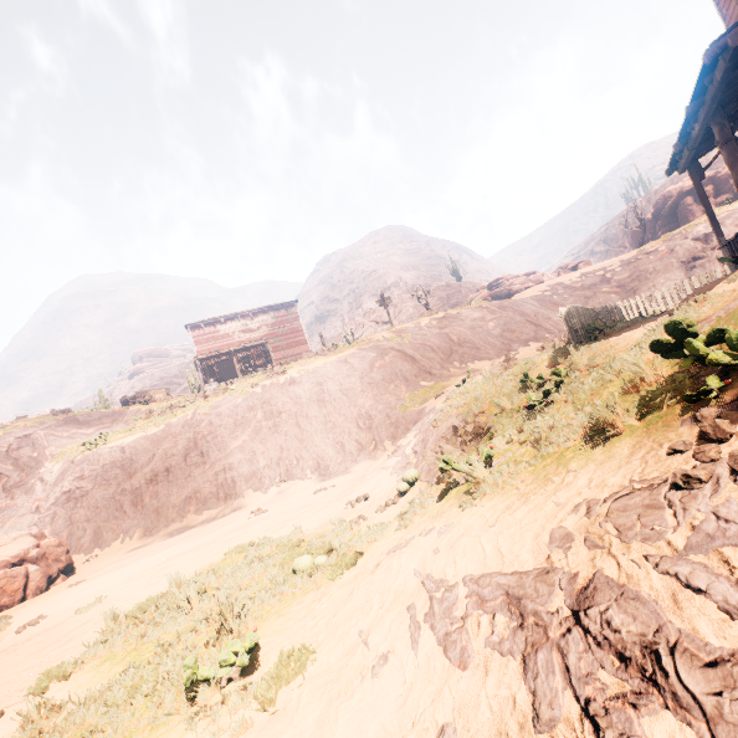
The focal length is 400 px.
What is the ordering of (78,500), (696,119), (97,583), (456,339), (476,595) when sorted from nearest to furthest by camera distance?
1. (476,595)
2. (696,119)
3. (97,583)
4. (78,500)
5. (456,339)

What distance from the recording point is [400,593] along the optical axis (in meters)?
3.75

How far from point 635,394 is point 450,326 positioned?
2086 cm

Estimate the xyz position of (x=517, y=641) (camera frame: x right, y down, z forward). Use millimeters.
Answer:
(905, 1659, 2411)

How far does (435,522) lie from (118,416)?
28.8 m

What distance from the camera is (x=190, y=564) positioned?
30.5 feet

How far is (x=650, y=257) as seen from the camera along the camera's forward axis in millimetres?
28315

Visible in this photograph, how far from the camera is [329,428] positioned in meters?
18.9

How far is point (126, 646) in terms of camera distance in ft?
18.8

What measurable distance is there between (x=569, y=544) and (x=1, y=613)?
1547 cm

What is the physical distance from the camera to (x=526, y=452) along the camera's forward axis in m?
4.84

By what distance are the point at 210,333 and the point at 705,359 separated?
37.6 metres

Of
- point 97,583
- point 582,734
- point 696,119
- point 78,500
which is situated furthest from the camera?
point 78,500

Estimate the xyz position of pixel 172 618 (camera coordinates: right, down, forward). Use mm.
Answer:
(-2934, 3714, 5960)

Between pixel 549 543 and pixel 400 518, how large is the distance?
3.61 m

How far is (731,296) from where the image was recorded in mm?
4754

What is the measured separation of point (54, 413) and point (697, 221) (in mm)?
45255

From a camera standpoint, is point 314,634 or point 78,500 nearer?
point 314,634

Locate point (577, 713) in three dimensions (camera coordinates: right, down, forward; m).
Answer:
(1.03, 1.71, 1.96)

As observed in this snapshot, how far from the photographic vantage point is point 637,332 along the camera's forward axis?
258 inches

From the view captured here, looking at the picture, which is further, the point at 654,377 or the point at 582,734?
the point at 654,377

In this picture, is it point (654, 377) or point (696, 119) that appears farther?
point (696, 119)

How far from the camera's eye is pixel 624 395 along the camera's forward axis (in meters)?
4.26
